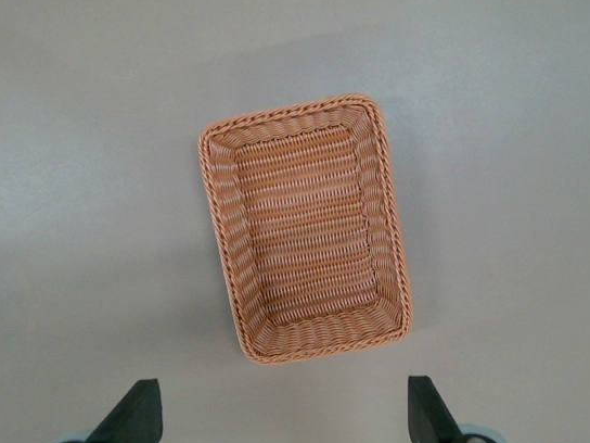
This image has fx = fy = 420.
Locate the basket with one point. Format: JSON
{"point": [305, 241]}

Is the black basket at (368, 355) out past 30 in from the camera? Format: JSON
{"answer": null}

